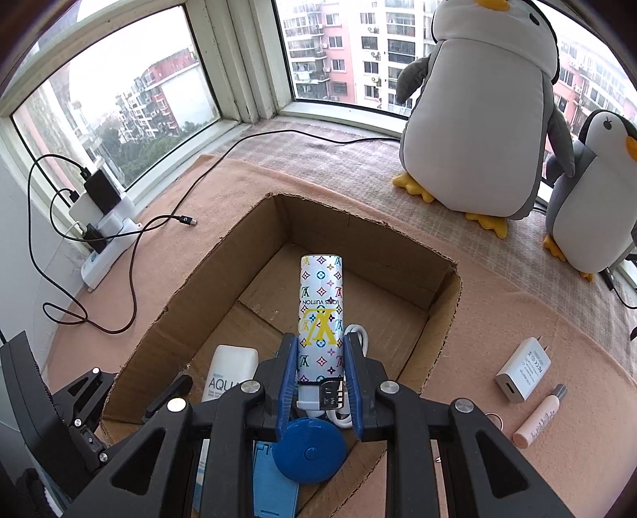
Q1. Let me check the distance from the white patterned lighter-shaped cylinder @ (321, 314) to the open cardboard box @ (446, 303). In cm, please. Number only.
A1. 9

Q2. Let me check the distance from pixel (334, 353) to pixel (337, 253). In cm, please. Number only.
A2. 12

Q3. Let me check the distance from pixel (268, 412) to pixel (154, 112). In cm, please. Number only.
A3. 50

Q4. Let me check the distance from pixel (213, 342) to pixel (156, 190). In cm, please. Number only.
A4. 32

